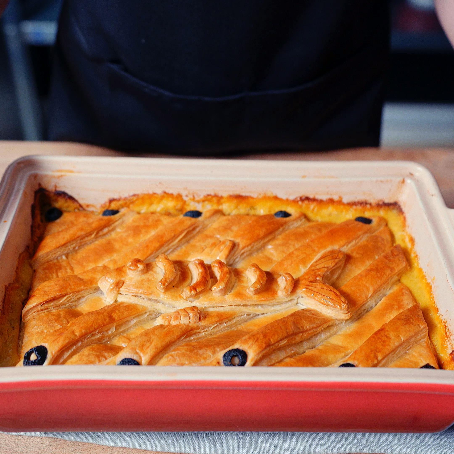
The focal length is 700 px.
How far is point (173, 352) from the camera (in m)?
0.458
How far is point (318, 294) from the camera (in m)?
0.494
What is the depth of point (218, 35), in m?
0.592
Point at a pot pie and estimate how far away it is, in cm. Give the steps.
Position in the image: (220, 284)
Opposite edges: (14, 284), (430, 290)
Span in the image = √((430 − 14)² + (290 − 284)²) = 416 px
Real span ≈ 30.0 cm
Distance = focal length × real span ÷ span in the image = 700 × 30.0 ÷ 416 = 50.5 cm
